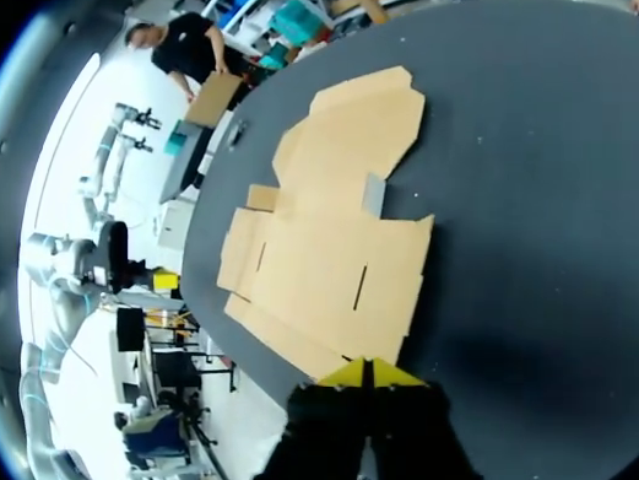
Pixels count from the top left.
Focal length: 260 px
- camera depth of the spot at pixel x=336, y=236: 28.1 cm
- range to the spot at pixel x=503, y=246: 15.5 cm
- the spot at pixel x=174, y=338 depth from viewpoint: 209.8 cm
- range to the spot at pixel x=314, y=303: 27.9 cm
- the spot at pixel x=182, y=348 camera depth: 221.5 cm
